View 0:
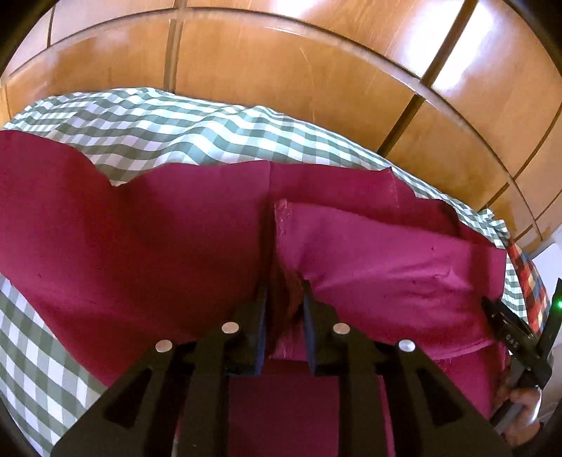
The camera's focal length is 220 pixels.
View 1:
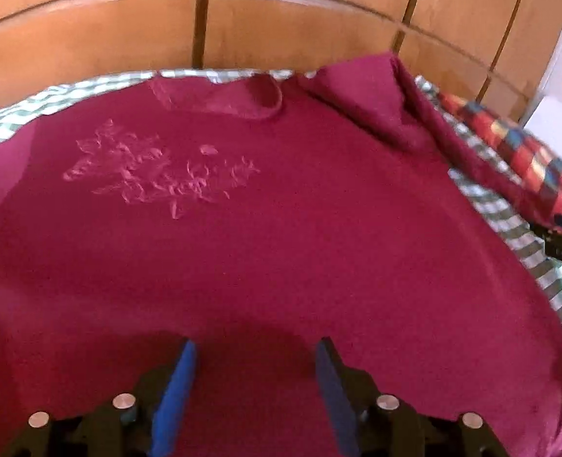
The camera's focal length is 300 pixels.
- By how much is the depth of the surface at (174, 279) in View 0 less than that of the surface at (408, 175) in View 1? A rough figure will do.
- 6 inches
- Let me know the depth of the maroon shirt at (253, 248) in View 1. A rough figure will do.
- Approximately 6 inches
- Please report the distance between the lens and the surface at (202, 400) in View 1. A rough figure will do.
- Approximately 4 inches
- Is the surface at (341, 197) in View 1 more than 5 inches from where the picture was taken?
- Yes
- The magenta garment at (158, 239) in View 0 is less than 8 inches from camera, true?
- Yes
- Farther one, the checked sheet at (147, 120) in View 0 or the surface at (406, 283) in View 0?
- The checked sheet at (147, 120) in View 0
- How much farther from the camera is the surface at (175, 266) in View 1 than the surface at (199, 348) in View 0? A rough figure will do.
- 3 inches
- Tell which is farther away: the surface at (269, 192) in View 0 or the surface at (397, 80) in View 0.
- The surface at (397, 80) in View 0
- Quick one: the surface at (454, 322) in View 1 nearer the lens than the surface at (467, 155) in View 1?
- Yes
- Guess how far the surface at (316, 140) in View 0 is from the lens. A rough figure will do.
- Approximately 9 inches
